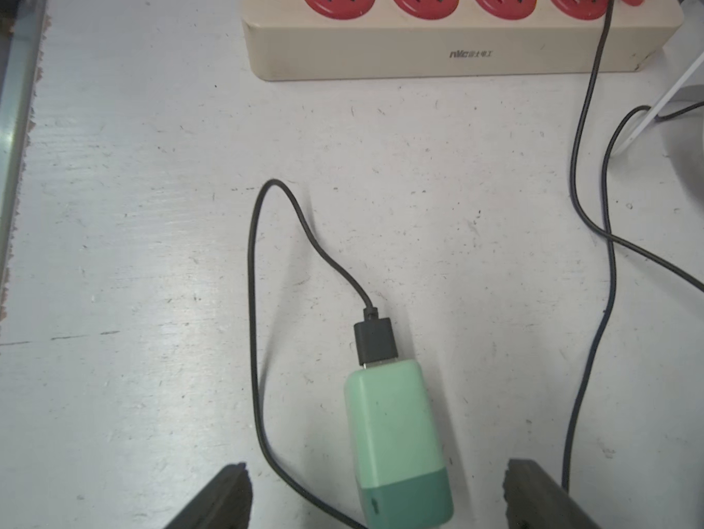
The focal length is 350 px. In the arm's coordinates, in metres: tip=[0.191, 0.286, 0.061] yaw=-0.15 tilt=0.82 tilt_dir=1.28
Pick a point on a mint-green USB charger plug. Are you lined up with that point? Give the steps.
Mint-green USB charger plug: at (393, 436)
Going straight down, the gripper lands at: (362, 467)
Gap right in the image ≈ 0.010 m
Gap up in the image ≈ 0.009 m
Image right, in the arm's axes = (cos(yaw), sin(yaw)) = (cos(-0.15), sin(-0.15)) = (0.989, -0.149)
Image up, in the arm's axes = (-sin(yaw), cos(yaw)) = (0.149, 0.989)
Move = gap right * image right + gap up * image up = 0.010 * (0.989, -0.149) + 0.009 * (0.149, 0.989) = (0.011, 0.007) m
Target = tip + move = (0.191, 0.286) + (0.011, 0.007) = (0.202, 0.293) m
Distance to move = sqrt(0.011^2 + 0.007^2) = 0.013 m
Lined up (within 0.02 m)? 0.013 < 0.02, so yes
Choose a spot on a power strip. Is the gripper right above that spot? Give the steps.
Power strip: at (425, 53)
Going straight down, the gripper lands at: (362, 467)
Gap right in the image ≈ 0.036 m
Gap up in the image ≈ 0.183 m
Image right, in the arm's axes = (cos(yaw), sin(yaw)) = (cos(-0.15), sin(-0.15)) = (0.989, -0.149)
Image up, in the arm's axes = (-sin(yaw), cos(yaw)) = (0.149, 0.989)
Move = gap right * image right + gap up * image up = 0.036 * (0.989, -0.149) + 0.183 * (0.149, 0.989) = (0.063, 0.176) m
Target = tip + move = (0.191, 0.286) + (0.063, 0.176) = (0.254, 0.462) m
Distance to move = sqrt(0.063^2 + 0.176^2) = 0.187 m
Lined up (within 0.02 m)? 0.187 >= 0.02, so no
